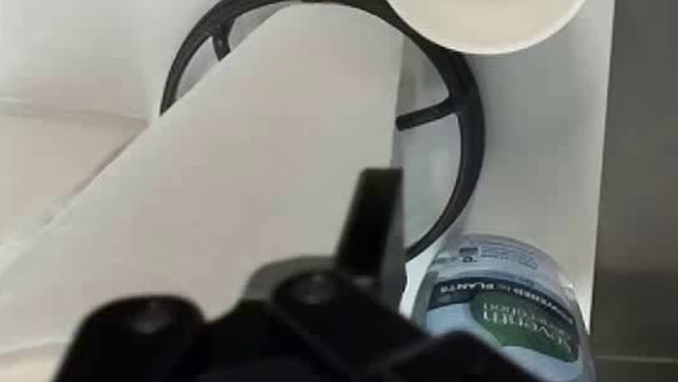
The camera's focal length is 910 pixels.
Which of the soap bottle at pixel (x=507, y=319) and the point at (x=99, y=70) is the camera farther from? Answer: the point at (x=99, y=70)
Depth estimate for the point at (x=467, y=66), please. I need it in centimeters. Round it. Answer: 46 centimeters
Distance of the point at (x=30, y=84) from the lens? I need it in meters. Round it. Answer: 0.51 meters
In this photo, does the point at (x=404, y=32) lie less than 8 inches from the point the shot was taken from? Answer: nope
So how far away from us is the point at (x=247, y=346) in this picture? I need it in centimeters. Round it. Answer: 12 centimeters
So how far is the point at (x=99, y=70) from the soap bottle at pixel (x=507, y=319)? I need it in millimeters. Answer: 251 millimeters
